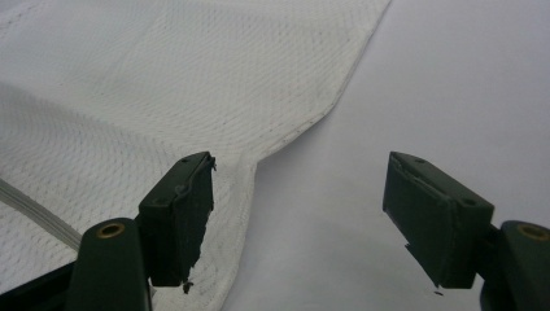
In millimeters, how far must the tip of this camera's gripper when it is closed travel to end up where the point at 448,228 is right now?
56

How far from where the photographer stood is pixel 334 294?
13.7cm

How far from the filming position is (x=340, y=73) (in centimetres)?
20.8

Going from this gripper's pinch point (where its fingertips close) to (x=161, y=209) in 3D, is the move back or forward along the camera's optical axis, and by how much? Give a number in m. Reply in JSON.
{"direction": "back", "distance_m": 0.043}

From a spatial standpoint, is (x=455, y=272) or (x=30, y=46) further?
(x=30, y=46)

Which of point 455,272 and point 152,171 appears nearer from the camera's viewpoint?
point 455,272

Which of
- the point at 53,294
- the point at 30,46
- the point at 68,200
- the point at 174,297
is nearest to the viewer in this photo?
the point at 53,294

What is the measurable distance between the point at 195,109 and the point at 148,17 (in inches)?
5.44

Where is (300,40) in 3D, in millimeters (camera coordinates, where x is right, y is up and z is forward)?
(21, 94, 231)

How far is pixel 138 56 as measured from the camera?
0.814 feet

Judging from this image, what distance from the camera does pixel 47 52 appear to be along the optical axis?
26.8 cm

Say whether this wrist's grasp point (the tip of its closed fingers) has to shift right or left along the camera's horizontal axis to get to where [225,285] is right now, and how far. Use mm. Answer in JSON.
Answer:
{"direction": "left", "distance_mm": 34}

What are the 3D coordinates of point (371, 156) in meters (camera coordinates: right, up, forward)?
(0.059, -0.001, 0.172)

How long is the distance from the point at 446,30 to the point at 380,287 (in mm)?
197

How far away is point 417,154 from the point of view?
169 mm

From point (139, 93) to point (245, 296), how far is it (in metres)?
0.173

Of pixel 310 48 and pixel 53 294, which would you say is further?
pixel 310 48

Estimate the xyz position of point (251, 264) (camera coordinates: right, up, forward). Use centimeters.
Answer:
(-1.2, -5.8, 14.9)

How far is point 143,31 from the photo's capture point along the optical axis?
0.872ft

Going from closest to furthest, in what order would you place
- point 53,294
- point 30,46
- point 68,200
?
point 53,294, point 68,200, point 30,46

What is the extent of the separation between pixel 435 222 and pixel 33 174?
0.244 metres

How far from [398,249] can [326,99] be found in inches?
4.20

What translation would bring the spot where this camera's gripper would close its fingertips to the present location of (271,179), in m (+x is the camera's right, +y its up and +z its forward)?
(-0.011, -0.008, 0.060)

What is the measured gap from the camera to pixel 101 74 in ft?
0.795

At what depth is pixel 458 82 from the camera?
191mm

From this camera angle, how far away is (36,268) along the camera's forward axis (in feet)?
0.529

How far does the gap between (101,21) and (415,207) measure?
1.087ft
